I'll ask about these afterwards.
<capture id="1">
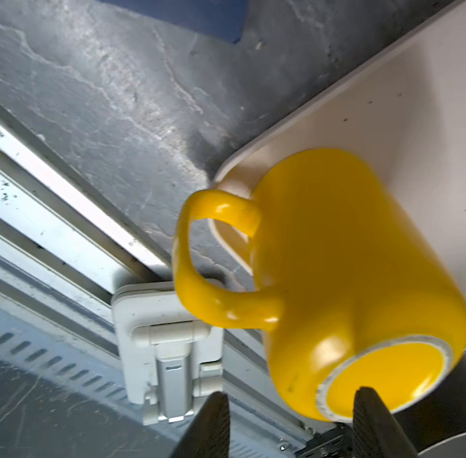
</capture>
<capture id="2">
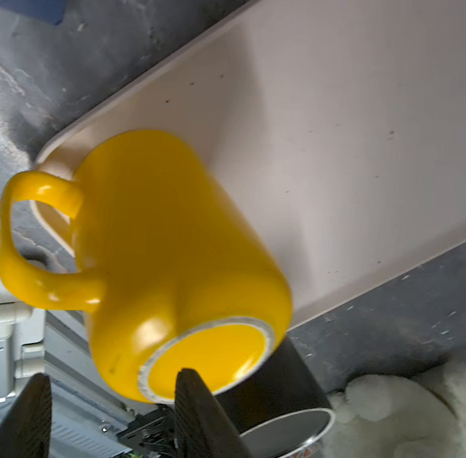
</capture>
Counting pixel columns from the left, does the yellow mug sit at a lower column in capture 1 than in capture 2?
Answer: No.
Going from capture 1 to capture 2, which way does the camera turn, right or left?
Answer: Right.
